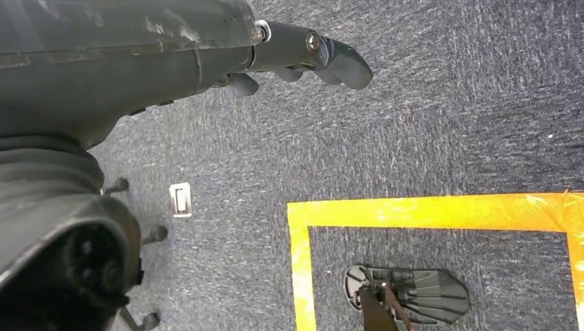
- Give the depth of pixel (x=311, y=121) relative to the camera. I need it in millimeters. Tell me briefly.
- Pixel (x=311, y=121) lies at roughly 682 mm from the camera.
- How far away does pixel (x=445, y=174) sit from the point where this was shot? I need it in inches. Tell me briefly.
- In camera coordinates, pixel (x=445, y=174) has a depth of 20.2 in.
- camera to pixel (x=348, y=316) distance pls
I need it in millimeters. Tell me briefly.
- The depth of pixel (x=348, y=316) is 625 mm.
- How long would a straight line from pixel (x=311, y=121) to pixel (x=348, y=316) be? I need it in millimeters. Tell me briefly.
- The distance of pixel (x=311, y=121) from pixel (x=348, y=316) is about 428 mm.
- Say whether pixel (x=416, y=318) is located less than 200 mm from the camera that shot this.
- No
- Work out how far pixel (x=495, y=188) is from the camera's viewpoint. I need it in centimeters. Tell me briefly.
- Pixel (x=495, y=188) has a depth from the camera of 47.1 cm.
